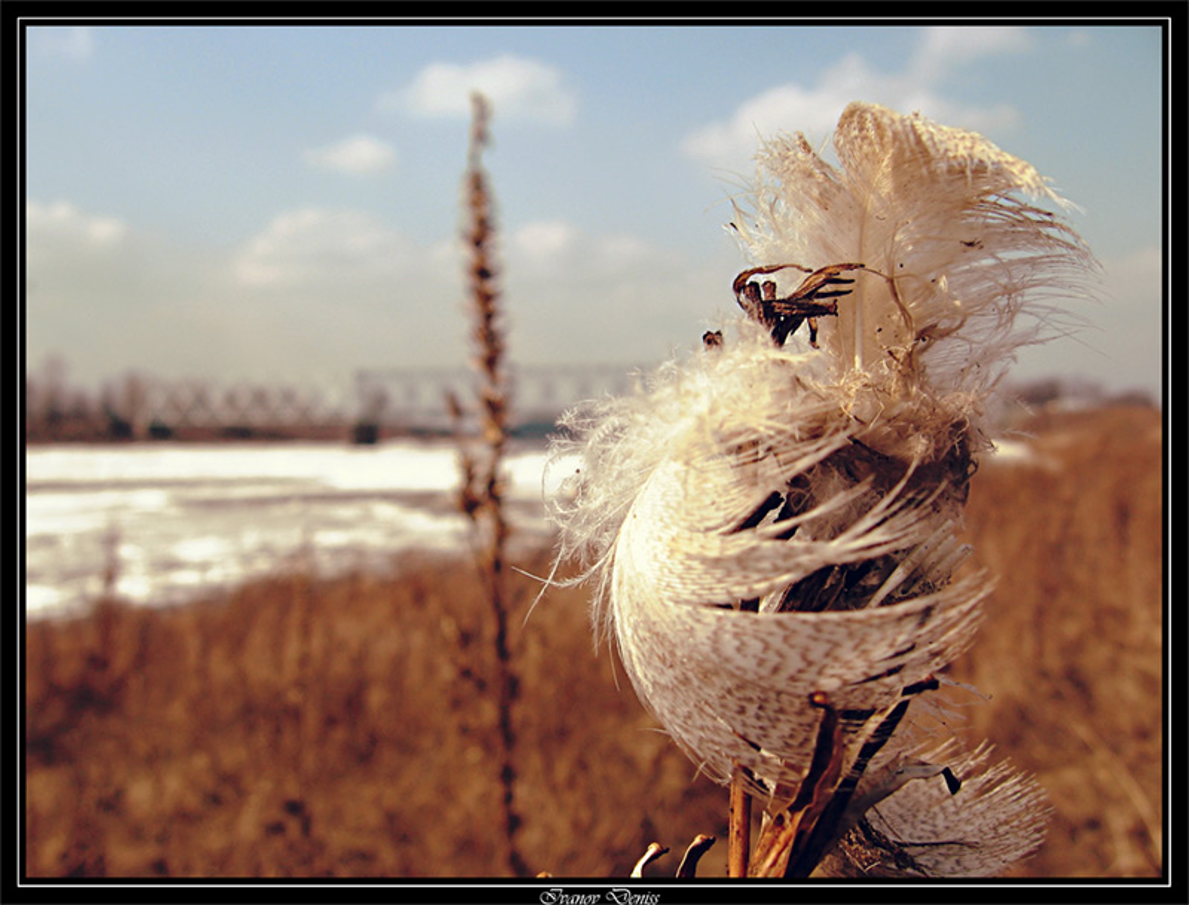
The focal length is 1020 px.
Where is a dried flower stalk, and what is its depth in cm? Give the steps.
Location: (489, 462)
Edge pixels: (477, 94), (513, 873)
Apparent size = √((513 − 477)² + (873 − 94)²) = 780 px
Physical size ≈ 50.0 cm
Depth = focal length × physical size / apparent size = 1020 × 50.0 / 780 = 65.4 cm
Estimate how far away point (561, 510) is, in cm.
36.8
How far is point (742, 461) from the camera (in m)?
0.320
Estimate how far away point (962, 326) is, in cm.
34.0
